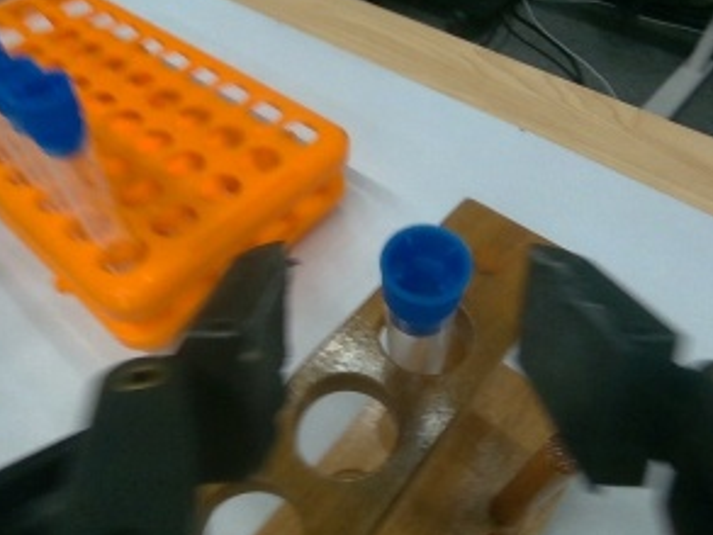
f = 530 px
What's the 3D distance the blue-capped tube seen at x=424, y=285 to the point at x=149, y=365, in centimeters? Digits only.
5.1
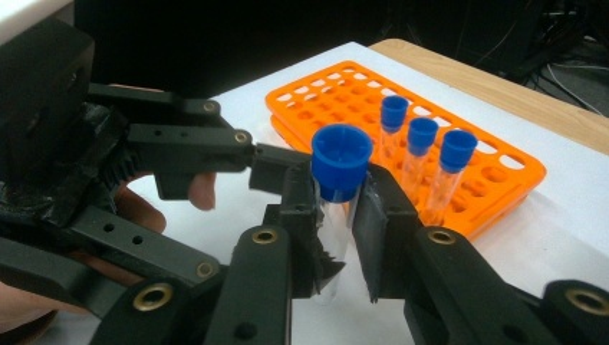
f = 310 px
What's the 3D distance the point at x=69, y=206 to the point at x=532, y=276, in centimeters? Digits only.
27.7
